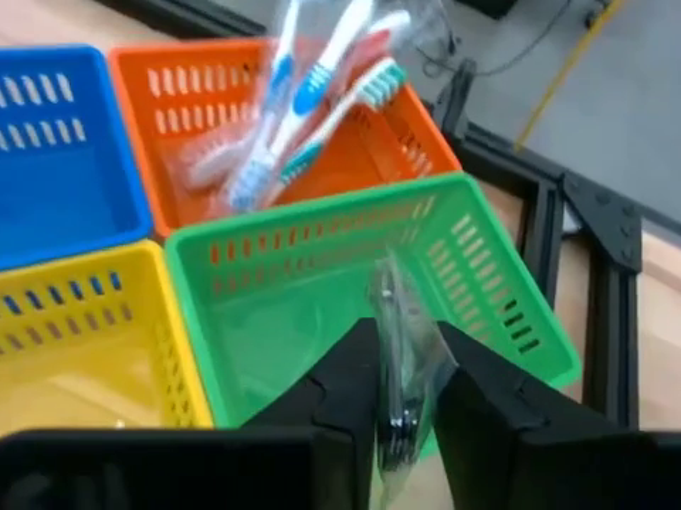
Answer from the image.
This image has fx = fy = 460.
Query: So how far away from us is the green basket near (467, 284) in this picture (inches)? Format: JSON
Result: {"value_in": 9.4}
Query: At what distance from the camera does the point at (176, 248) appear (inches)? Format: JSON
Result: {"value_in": 6.8}
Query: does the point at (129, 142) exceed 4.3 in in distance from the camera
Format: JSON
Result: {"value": true}
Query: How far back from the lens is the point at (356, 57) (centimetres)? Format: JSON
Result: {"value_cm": 25.0}
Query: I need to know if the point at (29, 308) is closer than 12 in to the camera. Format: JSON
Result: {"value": true}
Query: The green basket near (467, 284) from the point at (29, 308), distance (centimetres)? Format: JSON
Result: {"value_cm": 19.4}
